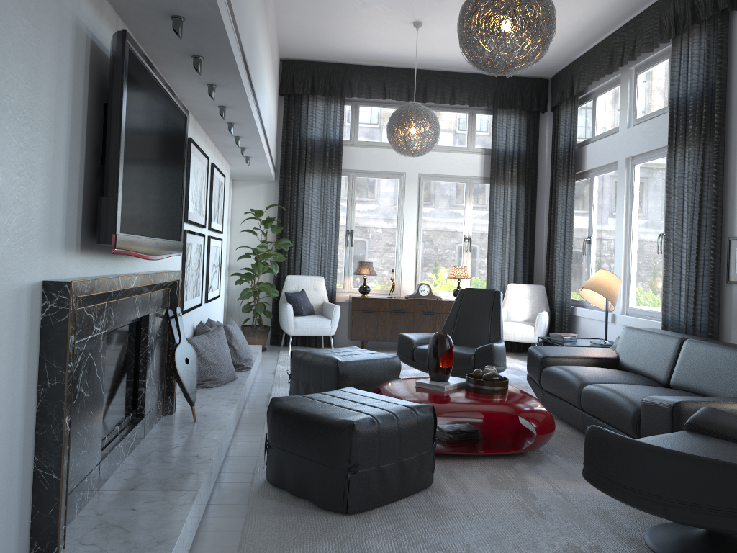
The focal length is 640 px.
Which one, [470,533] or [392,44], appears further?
[392,44]

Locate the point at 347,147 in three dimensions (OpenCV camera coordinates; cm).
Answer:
(-25, -122, 753)

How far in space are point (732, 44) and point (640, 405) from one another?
9.52 ft

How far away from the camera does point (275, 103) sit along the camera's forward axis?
6.73m

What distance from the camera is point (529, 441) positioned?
3580 millimetres

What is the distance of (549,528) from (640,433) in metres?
0.95

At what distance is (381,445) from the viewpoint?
261 centimetres

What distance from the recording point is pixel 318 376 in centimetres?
418

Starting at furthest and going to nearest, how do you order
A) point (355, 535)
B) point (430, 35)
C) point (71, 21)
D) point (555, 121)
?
point (555, 121)
point (430, 35)
point (355, 535)
point (71, 21)

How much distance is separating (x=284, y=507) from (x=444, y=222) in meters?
5.42

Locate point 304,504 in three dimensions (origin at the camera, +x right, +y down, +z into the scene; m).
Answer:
(-0.26, 1.04, 2.62)

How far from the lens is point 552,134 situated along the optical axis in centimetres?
757

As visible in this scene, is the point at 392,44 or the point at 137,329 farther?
the point at 392,44

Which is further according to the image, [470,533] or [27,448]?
[470,533]

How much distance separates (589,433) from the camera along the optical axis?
7.55 feet

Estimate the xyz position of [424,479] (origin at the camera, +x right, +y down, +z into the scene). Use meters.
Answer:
(0.25, 1.01, 2.82)

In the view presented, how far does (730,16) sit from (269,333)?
538cm

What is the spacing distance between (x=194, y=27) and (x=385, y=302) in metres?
4.88

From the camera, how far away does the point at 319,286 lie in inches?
284

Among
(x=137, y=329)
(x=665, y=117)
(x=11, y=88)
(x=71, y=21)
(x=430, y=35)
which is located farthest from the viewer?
(x=430, y=35)

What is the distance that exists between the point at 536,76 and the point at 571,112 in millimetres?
841

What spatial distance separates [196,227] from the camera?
4361 mm

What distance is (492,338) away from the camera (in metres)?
5.18
